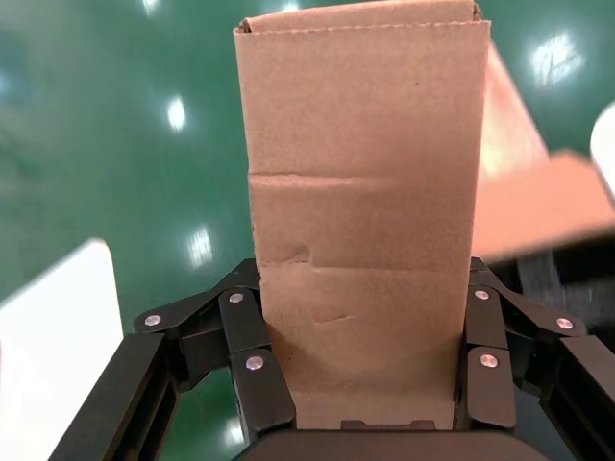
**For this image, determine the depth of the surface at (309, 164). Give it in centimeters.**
~10.0 cm

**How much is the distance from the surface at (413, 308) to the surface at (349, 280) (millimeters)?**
~19 mm

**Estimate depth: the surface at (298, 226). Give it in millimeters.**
~106 mm

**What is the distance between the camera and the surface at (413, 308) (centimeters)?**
~10.9 cm

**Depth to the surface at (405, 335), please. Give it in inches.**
~4.4 in

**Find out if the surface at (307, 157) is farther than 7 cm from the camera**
yes

